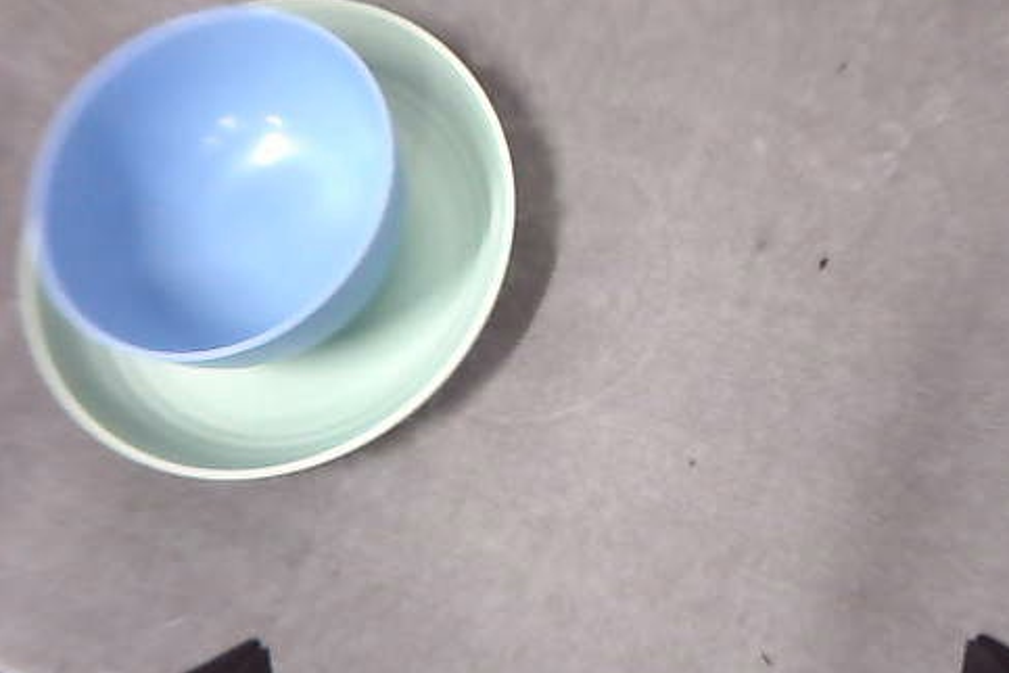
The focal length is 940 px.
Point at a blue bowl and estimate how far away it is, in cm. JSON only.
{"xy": [212, 199], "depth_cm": 38.2}
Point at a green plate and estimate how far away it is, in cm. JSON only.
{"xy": [272, 419], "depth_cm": 36.6}
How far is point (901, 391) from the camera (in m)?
0.34
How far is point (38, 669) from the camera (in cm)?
36.0
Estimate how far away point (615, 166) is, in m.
0.38
